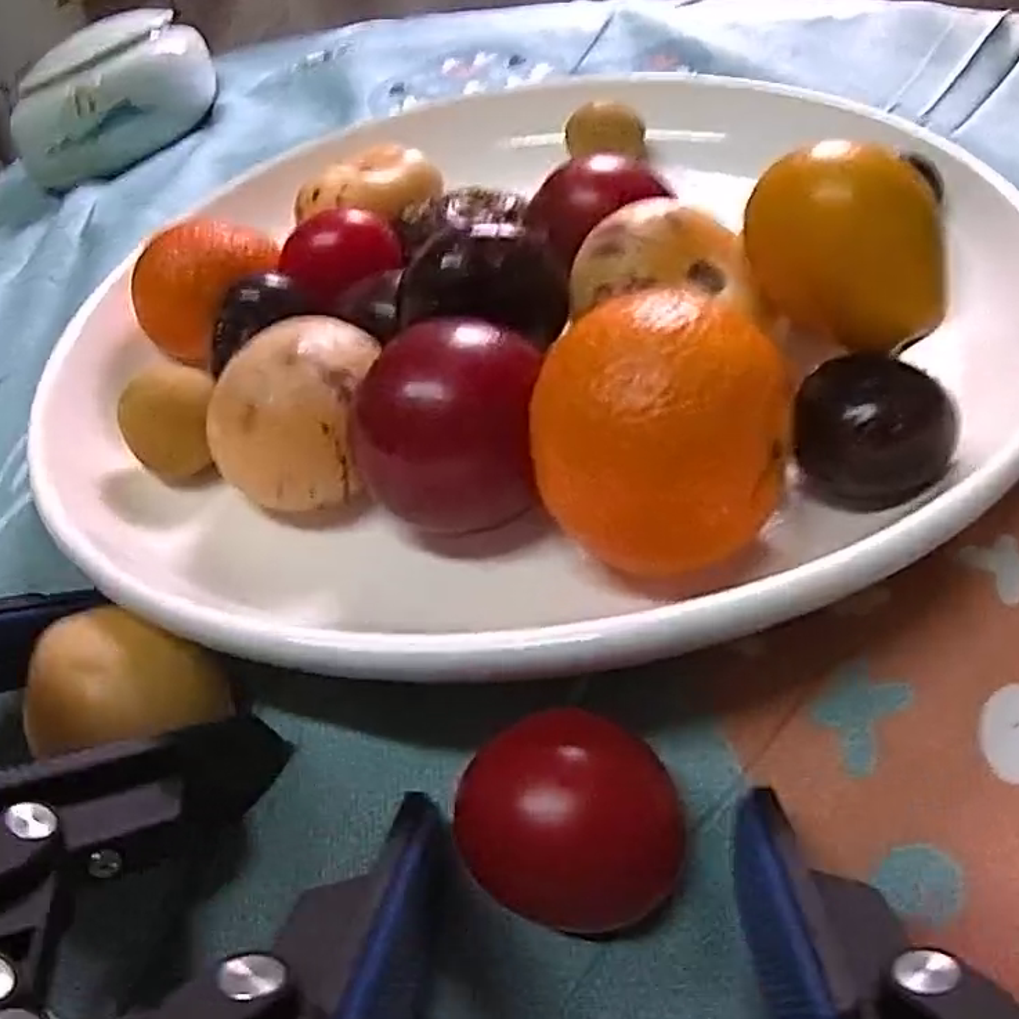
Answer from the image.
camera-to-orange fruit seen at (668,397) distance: 0.122 m.
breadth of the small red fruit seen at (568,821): 0.032 m.
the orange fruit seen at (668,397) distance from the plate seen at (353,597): 0.071 m.
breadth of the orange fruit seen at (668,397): 0.040 m.
